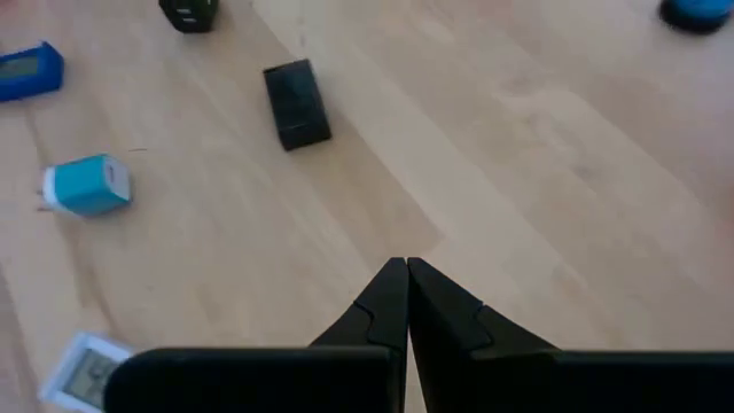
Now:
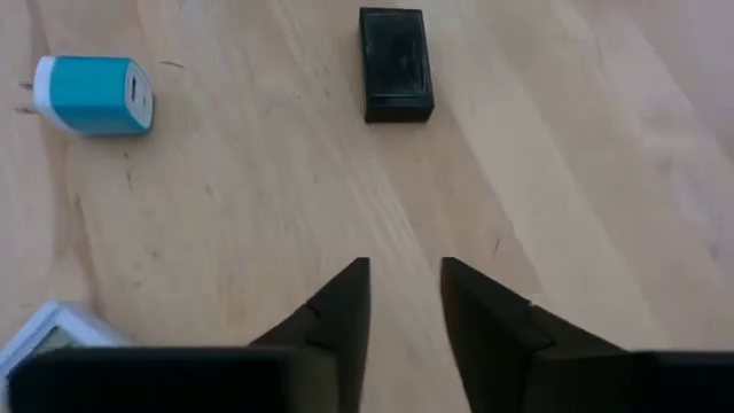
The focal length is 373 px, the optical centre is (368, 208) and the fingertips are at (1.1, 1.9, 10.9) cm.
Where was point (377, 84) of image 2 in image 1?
[285, 120]
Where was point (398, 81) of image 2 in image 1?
[300, 113]
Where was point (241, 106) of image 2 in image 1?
[192, 165]
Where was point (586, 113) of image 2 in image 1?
[457, 94]
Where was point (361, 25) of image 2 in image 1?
[266, 83]
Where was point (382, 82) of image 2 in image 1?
[288, 117]
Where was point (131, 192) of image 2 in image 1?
[126, 247]
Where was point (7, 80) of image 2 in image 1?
[26, 191]
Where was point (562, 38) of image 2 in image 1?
[427, 43]
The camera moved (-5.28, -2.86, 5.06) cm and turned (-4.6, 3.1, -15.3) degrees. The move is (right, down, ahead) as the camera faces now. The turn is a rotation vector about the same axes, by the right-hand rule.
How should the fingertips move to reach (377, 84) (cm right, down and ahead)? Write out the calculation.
Match in image 1: (285, 120)
Lens distortion: small
Without the rotation = (285, 120) rotated by (4.6, -3.1, 15.3) degrees = (293, 64)
Parallax in x = 293 - 377 = -84 px
Pixels from centre = 293 - 368 = -75 px
Depth = (focal length * move right - pixels from centre * move ahead) / parallax = (373 * (-5.28) - (-75) * 5.06) / (-84) = (-1969.44 - (-379.5)) / (-84) = -1589.94 / (-84) = 18.9 cm
Right of the camera = (x - centre x) * depth / focal length = (377 - 368) * 18.9 / 373 = 0.5 cm
Down from the camera = (y - centre y) * depth / focal length = (84 - 208) * 18.9 / 373 = -6.3 cm
From the fingertips = (right, down, depth) - fingertips = (0.5, -6.3, 18.9) - (1.1, 1.9, 10.9) = (-0.6, -8.2, 8.0) cm
If I closed now, would that point be between the fingertips? no
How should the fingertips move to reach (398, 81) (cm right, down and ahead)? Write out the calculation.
Match in image 1: (300, 113)
Lens distortion: small
Without the rotation = (300, 113) rotated by (4.6, -3.1, 15.3) degrees = (310, 62)
Parallax in x = 310 - 398 = -88 px
Pixels from centre = 310 - 368 = -58 px
Depth = (focal length * move right - pixels from centre * move ahead) / parallax = (373 * (-5.28) - (-58) * 5.06) / (-88) = (-1969.44 - (-293.48)) / (-88) = -1675.96 / (-88) = 19.0 cm
Right of the camera = (x - centre x) * depth / focal length = (398 - 368) * 19.0 / 373 = 1.5 cm
Down from the camera = (y - centre y) * depth / focal length = (81 - 208) * 19.0 / 373 = -6.5 cm
From the fingertips = (right, down, depth) - fingertips = (1.5, -6.5, 19.0) - (1.1, 1.9, 10.9) = (0.4, -8.4, 8.1) cm
If I closed now, would that point be between the fingertips? no
